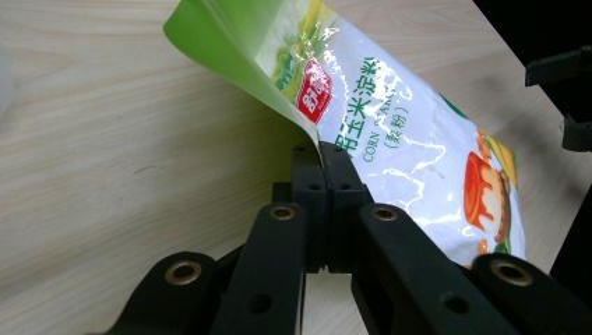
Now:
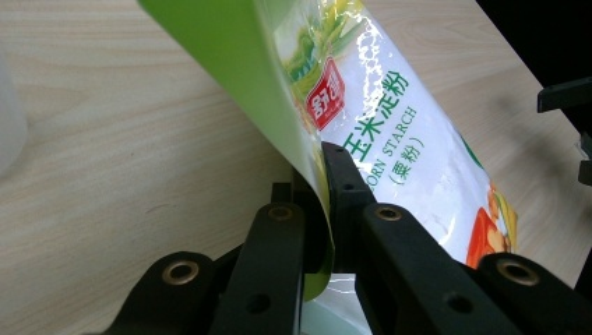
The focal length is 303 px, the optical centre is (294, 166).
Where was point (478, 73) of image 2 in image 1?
[464, 55]
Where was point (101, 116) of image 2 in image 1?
[88, 80]
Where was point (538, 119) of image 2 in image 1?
[524, 100]
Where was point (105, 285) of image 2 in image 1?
[94, 238]
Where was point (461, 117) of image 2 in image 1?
[447, 96]
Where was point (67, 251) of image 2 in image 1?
[56, 206]
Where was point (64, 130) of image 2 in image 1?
[51, 92]
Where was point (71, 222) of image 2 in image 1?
[60, 179]
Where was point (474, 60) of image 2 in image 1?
[460, 43]
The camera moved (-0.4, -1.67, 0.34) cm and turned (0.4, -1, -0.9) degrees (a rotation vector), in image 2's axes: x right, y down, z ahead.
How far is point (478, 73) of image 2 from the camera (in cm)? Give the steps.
Same point in image 1: (464, 55)
Lens distortion: small
Without the rotation = (464, 55) rotated by (-0.4, 1, 0.9) degrees = (472, 59)
Disparity in y = 59 - 73 = -14 px
Pixels from centre = 59 - 166 = -107 px
Depth = (focal length * move down - pixels from centre * move ahead) / disparity = (303 * (-1.67) - (-107) * 0.34) / (-14) = (-506.01 - (-36.38)) / (-14) = -469.63 / (-14) = 33.5 cm
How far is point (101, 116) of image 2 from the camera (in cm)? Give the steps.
Same point in image 1: (88, 80)
Lens distortion: small
Without the rotation = (88, 80) rotated by (-0.4, 1, 0.9) degrees = (97, 80)
Disparity in y = 80 - 116 = -36 px
Pixels from centre = 80 - 166 = -86 px
Depth = (focal length * move down - pixels from centre * move ahead) / disparity = (303 * (-1.67) - (-86) * 0.34) / (-36) = (-506.01 - (-29.24)) / (-36) = -476.77 / (-36) = 13.2 cm
